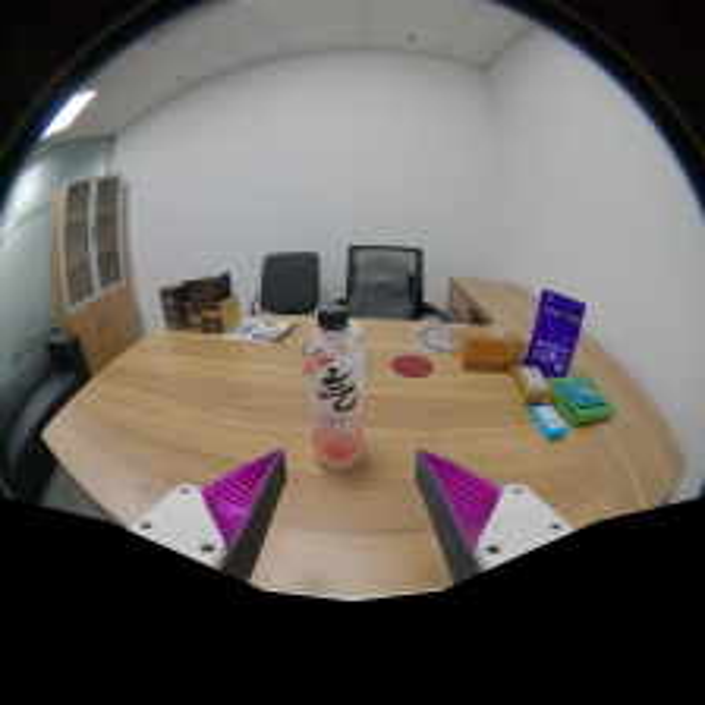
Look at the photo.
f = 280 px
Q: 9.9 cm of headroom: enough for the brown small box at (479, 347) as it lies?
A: Yes.
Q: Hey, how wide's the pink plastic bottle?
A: Approx. 5.5 cm.
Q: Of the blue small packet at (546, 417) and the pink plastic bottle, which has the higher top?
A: The pink plastic bottle.
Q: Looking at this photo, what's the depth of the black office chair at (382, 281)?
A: Approx. 134.5 cm.
